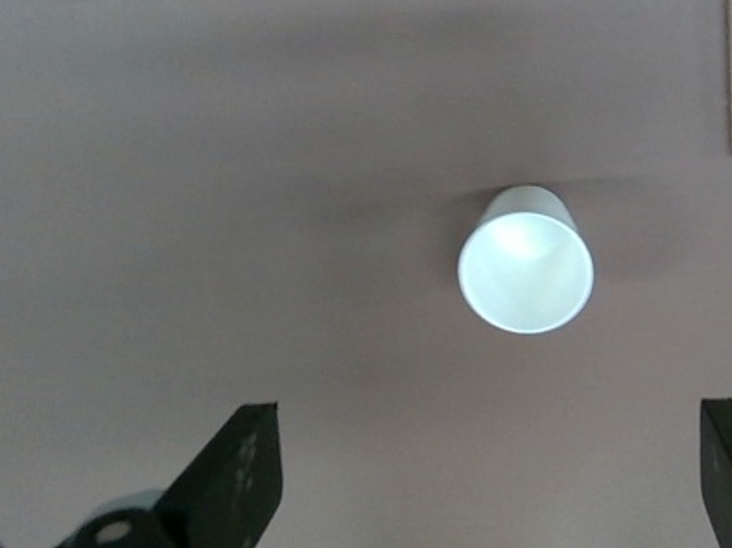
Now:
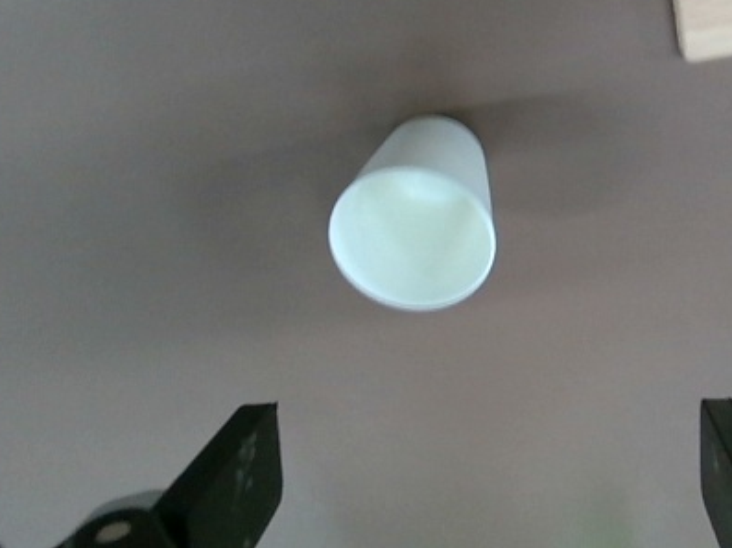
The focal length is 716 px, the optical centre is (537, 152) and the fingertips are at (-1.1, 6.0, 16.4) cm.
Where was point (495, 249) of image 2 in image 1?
[590, 288]
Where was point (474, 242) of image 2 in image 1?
[570, 283]
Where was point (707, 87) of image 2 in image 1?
out of view
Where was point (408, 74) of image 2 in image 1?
[518, 150]
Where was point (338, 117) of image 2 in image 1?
[453, 181]
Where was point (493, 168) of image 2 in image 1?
[579, 230]
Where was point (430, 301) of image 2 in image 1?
[527, 329]
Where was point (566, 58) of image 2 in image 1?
[645, 149]
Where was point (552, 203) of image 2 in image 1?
[618, 268]
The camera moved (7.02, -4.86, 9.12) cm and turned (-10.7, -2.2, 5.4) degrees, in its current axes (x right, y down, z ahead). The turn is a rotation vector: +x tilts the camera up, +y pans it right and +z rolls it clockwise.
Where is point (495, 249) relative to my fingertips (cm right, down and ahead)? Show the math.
In image 1: (590, 288)
Lens distortion: small
Corrected for the turn = (590, 288) rotated by (10.7, 2.2, -5.4) degrees = (623, 146)
Shift in x = 623 - 495 = 128 px
Pixels from centre = 623 - 537 = 86 px
Depth = (focal length * move right - pixels from centre * move ahead) / shift = (716 * 7.02 - 86 * 9.12) / 128 = (5026.32 - 784.32) / 128 = 4242 / 128 = 33.1 cm
Right of the camera = (x - centre x) * depth / focal length = (495 - 537) * 33.1 / 716 = -1.9 cm
Down from the camera = (y - centre y) * depth / focal length = (249 - 152) * 33.1 / 716 = 4.5 cm
Offset = (right, down, depth) - fingertips = (-1.9, 4.5, 33.1) - (-1.1, 6.0, 16.4) = (-0.8, -1.5, 16.7) cm
Is that point where the fingertips would close? no
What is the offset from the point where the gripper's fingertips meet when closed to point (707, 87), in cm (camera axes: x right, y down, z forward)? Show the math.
In image 1: out of view, so can't triangulate
Depth by eye ~ 38.4 cm
Right of the camera = (x - centre x) * depth / focal length = (707 - 537) * 38.4 / 716 = 9.1 cm
Down from the camera = (y - centre y) * depth / focal length = (87 - 152) * 38.4 / 716 = -3.5 cm
Offset = (right, down, depth) - fingertips = (9.1, -3.5, 38.4) - (-1.1, 6.0, 16.4) = (10.2, -9.5, 22.0) cm
Is that point where the fingertips would close? no
